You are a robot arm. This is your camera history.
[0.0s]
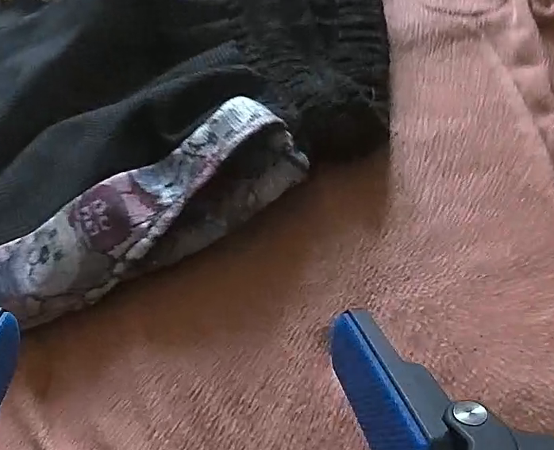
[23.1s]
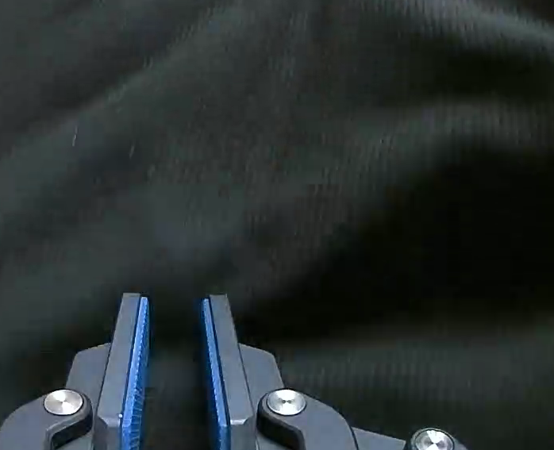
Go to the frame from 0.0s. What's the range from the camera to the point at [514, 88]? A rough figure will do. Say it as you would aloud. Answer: one hundred seventy-five millimetres
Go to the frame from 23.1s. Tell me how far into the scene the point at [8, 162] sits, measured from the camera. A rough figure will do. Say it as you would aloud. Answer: one hundred sixty-two millimetres
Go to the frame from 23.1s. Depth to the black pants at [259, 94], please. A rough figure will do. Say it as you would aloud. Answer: one hundred fifty millimetres
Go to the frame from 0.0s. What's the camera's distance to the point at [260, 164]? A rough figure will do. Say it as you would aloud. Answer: one hundred forty-one millimetres
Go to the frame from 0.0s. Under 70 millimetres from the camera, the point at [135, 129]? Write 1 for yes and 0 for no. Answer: 0
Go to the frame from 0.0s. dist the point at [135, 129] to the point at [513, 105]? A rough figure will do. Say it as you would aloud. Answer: one hundred thirty-eight millimetres
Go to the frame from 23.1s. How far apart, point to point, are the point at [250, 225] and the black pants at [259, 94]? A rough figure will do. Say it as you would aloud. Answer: forty-two millimetres
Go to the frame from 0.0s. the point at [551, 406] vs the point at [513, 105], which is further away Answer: the point at [513, 105]
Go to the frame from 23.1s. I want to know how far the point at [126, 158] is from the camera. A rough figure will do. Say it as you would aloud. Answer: one hundred fifty-one millimetres
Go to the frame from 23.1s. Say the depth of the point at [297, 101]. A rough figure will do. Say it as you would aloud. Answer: one hundred forty-six millimetres
